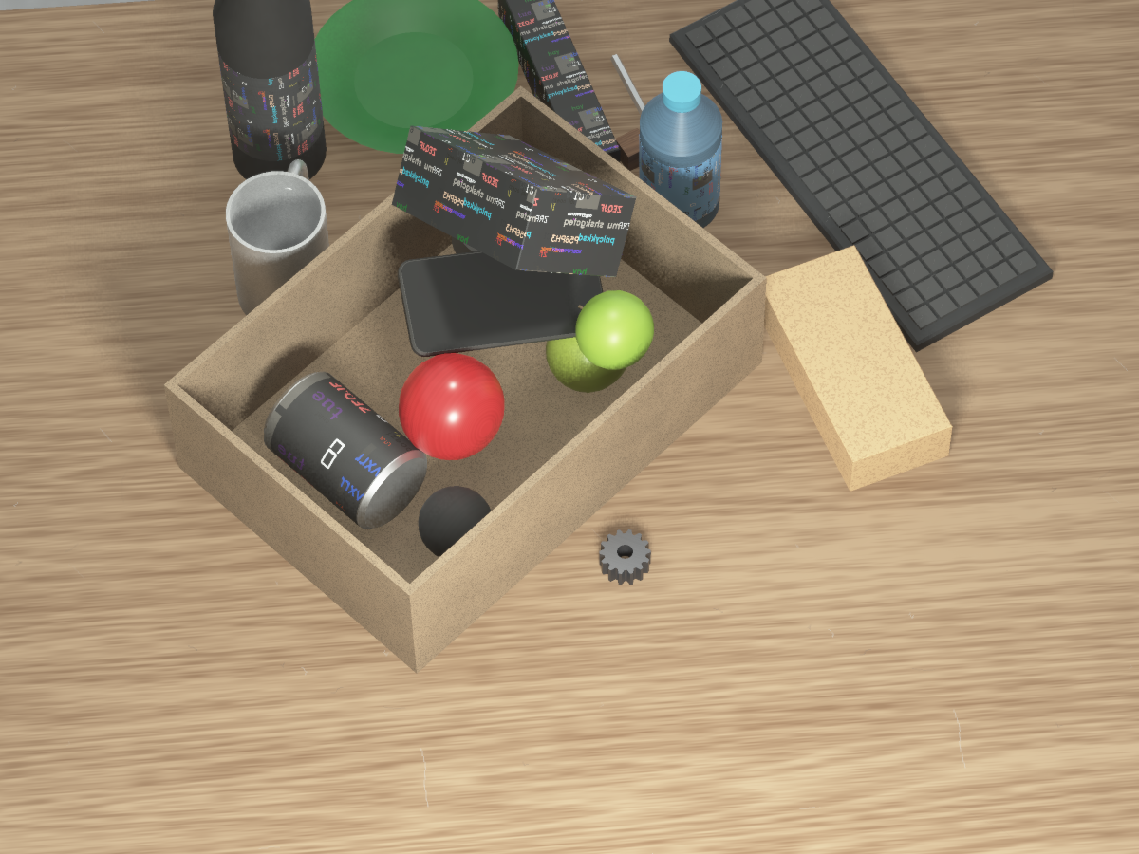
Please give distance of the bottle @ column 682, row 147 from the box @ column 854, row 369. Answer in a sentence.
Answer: Going straight from the bottle @ column 682, row 147 to the box @ column 854, row 369 covers 0.7 feet.
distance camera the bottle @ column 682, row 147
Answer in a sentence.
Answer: The range from the camera to the bottle @ column 682, row 147 is 10.2 feet.
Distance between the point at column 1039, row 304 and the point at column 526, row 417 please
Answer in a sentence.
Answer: As the crow flies, the point at column 1039, row 304 to the point at column 526, row 417 is 1.4 feet.
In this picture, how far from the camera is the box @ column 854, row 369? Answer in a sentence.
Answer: The box @ column 854, row 369 has a depth from the camera of 10.2 feet.
